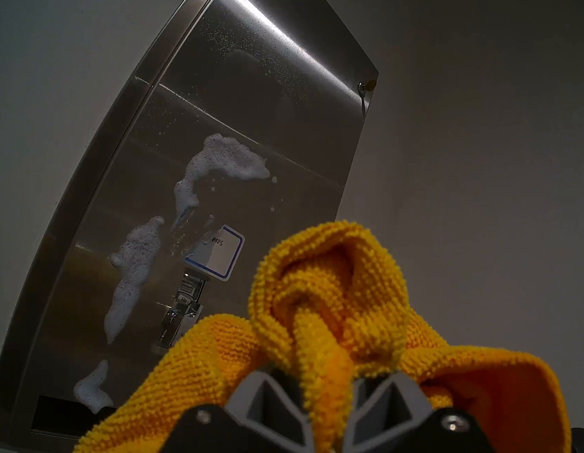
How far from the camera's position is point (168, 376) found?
99 mm

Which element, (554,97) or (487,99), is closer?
(554,97)

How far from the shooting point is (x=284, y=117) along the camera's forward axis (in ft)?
1.51

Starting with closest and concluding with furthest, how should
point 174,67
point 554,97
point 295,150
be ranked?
1. point 174,67
2. point 295,150
3. point 554,97

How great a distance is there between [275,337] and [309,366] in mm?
15

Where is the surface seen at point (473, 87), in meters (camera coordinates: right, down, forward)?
(0.437, -0.345, 0.775)

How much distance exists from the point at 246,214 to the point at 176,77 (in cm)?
16.6

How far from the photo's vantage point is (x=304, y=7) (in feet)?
1.61

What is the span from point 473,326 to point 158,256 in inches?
22.22

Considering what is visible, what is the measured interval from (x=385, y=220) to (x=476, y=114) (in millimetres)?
339

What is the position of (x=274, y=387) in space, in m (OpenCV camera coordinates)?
(-0.005, 0.045, 0.090)

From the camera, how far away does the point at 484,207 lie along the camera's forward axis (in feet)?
2.19

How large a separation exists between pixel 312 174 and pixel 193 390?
1.381 ft

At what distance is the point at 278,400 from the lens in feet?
0.28

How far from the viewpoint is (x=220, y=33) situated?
0.40m

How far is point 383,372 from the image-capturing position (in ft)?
0.31

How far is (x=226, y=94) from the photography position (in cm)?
40.1

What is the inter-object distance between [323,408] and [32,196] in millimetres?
348

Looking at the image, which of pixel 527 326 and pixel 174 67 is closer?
pixel 174 67

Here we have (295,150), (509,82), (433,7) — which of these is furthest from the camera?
(433,7)

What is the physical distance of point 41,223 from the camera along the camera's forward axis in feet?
1.02

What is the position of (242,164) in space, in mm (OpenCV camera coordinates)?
(-60, -75, 413)
